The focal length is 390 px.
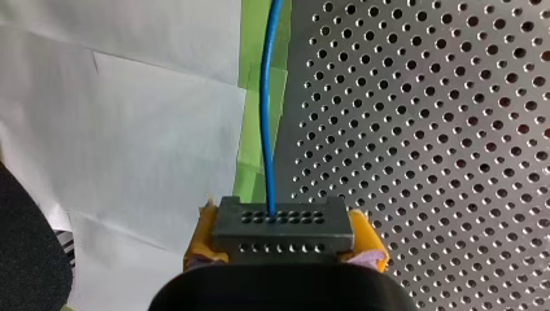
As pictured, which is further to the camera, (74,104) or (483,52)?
(74,104)

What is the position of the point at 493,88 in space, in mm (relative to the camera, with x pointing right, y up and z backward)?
(184, 66, -333)

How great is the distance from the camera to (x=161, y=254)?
20.81 inches

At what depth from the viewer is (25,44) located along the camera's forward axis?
1.582 ft

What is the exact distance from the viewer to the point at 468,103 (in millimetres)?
338

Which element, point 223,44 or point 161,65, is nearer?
point 223,44

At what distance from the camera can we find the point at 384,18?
0.339m

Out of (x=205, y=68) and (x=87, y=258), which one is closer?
(x=205, y=68)

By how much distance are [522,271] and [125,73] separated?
1.511 feet

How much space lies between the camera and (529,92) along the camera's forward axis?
1.055 ft

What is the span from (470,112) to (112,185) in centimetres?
44.0

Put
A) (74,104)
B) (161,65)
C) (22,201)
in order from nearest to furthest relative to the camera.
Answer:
1. (161,65)
2. (74,104)
3. (22,201)

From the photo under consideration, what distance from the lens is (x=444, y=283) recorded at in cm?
40.0

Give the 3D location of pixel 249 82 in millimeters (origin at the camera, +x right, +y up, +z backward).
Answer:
(-27, 86, -398)

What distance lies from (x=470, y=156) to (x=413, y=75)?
0.291 feet

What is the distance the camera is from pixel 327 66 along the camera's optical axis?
36.7 cm

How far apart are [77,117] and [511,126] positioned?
48.4cm

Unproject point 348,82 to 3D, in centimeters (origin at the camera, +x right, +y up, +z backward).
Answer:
(6.7, 7.9, -36.6)

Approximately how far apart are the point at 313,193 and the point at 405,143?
4.22 inches

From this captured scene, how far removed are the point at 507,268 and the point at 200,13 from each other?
389mm

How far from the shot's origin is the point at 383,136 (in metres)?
0.373

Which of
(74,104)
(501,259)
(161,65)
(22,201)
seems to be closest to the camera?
(501,259)

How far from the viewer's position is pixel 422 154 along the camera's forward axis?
36.6 cm
